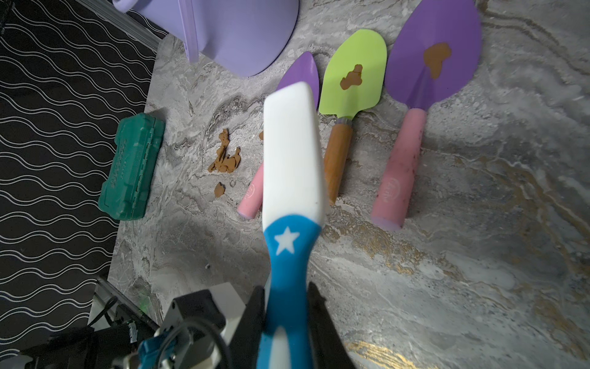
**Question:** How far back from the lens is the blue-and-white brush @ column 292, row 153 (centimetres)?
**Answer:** 11.2 centimetres

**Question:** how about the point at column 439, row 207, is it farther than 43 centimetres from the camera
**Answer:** no

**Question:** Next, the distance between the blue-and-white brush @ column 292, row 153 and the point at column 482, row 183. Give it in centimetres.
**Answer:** 16.0 centimetres

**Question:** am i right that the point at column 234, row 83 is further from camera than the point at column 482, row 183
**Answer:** yes

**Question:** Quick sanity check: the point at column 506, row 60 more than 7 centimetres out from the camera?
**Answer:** yes

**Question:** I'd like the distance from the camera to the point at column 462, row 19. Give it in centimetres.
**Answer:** 17.9 centimetres

